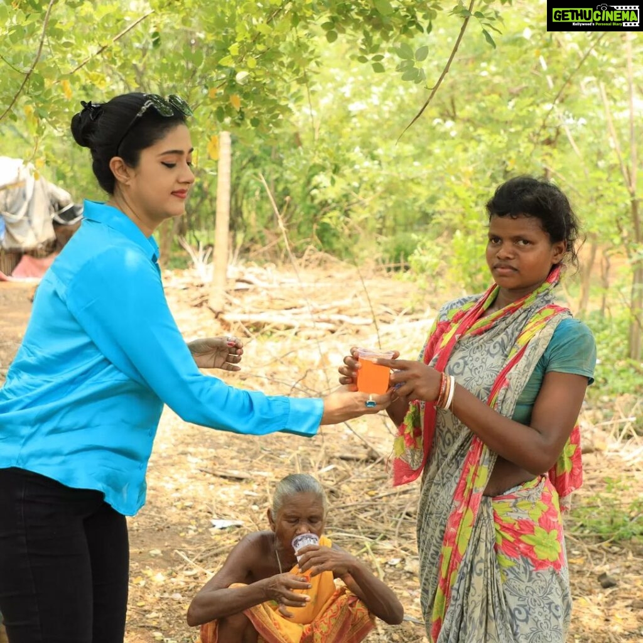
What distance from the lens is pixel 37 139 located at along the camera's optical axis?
3932 millimetres

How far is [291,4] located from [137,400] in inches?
81.3

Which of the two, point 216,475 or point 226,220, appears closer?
point 216,475

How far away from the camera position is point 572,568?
170 inches

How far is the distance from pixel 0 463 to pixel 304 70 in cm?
267

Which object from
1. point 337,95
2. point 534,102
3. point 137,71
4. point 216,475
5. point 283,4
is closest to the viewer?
point 283,4

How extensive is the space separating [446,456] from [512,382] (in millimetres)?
355

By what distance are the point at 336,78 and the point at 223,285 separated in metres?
4.20

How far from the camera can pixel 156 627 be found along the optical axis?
3660mm

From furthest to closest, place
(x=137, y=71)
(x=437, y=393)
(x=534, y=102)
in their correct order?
(x=137, y=71), (x=534, y=102), (x=437, y=393)

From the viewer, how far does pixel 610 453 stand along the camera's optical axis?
19.4 ft

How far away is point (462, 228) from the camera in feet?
27.5

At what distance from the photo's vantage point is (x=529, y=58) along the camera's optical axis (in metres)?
7.49

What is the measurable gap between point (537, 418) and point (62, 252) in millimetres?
1301

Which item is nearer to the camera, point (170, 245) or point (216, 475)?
point (216, 475)

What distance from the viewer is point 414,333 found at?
27.4 feet

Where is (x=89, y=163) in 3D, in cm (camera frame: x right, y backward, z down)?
(-346, -1241, -236)

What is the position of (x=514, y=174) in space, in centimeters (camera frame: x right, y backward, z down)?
(191, -823, -146)

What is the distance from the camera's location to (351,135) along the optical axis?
1062 centimetres

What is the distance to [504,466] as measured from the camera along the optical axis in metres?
2.35

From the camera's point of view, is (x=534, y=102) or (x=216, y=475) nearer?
(x=216, y=475)

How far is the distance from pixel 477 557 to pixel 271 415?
735 mm

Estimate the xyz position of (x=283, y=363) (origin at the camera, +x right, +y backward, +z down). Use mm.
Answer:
(-363, -7941, 399)
